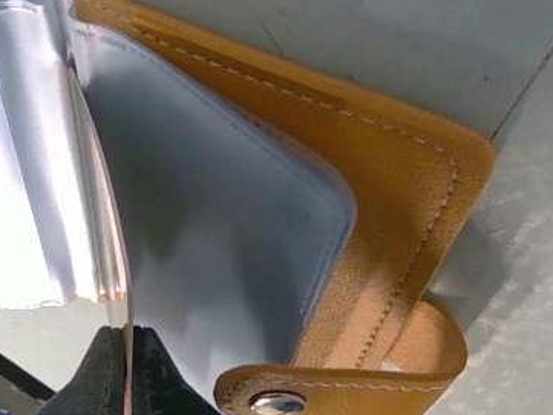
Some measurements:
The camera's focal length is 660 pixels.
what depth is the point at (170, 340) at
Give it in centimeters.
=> roughly 15.3 cm
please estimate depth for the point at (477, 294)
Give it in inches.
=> roughly 4.8 in
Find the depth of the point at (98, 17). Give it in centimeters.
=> roughly 11.2 cm
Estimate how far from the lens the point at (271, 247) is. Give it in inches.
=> roughly 4.7 in
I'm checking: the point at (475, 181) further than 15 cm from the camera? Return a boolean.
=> false
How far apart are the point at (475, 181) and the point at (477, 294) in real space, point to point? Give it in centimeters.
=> roughly 2.9 cm
